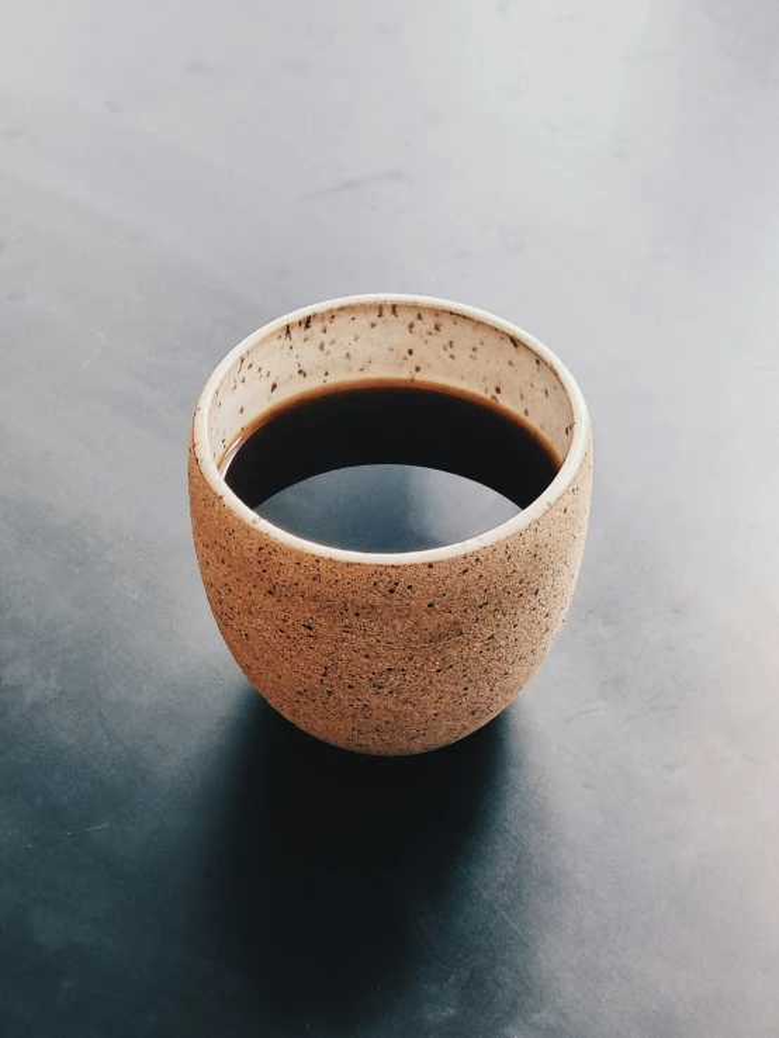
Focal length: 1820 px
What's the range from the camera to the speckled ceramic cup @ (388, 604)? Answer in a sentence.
That's 36.7 centimetres.
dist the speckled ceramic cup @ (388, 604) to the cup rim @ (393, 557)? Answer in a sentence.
That's roughly 1.0 centimetres.
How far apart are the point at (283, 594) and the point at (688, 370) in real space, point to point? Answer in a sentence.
They're about 21.7 centimetres apart.
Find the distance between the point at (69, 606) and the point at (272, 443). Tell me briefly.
Close to 7.7 centimetres.
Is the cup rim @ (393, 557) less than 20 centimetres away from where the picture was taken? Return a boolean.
False
